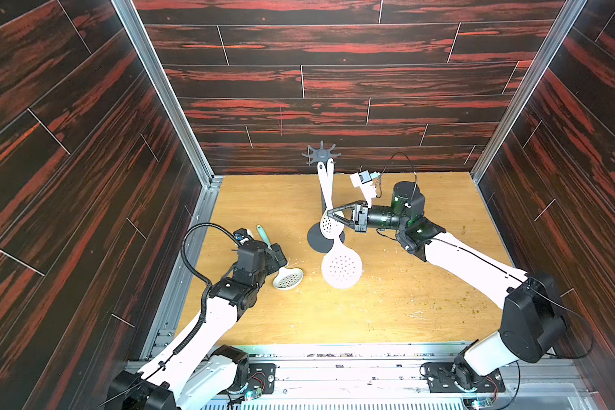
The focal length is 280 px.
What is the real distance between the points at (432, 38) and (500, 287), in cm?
70.7
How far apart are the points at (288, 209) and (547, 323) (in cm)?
86.5
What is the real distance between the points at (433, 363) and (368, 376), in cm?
18.0
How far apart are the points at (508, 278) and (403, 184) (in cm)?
26.8
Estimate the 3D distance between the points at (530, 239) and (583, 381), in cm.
40.2
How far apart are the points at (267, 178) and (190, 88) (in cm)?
44.6
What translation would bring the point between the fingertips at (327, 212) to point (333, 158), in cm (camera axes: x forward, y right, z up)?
0.7, 1.6, 13.8
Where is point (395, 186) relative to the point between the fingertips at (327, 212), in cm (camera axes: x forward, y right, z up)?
-8.8, 15.1, 5.9
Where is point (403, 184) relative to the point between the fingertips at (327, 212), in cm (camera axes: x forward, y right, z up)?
-8.4, 17.2, 6.5
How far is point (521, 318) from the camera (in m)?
0.431
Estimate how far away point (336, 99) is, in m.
0.953
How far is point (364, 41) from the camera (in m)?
0.806
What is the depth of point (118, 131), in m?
0.744
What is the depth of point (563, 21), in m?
0.767
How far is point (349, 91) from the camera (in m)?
0.936
